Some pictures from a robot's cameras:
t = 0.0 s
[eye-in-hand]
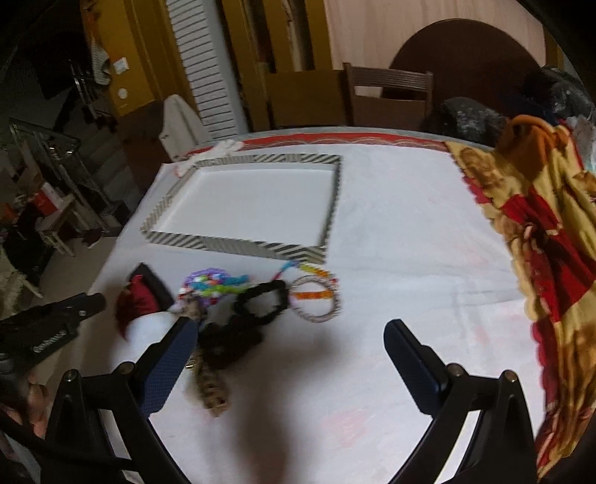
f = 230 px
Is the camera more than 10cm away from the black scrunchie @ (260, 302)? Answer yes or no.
Yes

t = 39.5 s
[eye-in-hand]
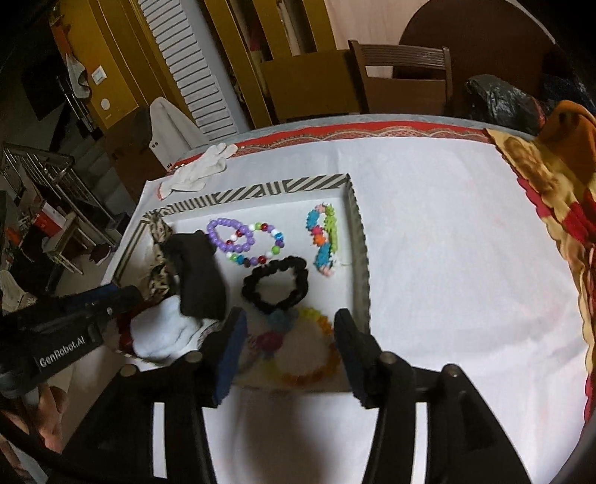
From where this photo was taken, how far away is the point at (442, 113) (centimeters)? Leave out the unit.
65

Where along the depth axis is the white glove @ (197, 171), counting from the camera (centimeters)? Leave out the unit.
42

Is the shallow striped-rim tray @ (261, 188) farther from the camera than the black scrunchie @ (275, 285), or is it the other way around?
shallow striped-rim tray

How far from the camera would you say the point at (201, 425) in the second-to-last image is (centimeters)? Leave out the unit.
17

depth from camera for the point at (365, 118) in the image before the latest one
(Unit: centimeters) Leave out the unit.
83

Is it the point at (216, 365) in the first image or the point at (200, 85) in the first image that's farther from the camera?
point at (200, 85) in the first image

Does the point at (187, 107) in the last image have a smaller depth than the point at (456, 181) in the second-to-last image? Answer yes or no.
No

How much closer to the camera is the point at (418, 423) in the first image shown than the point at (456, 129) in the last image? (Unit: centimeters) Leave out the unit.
20

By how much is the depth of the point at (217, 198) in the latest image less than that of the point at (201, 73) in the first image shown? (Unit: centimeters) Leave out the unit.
52

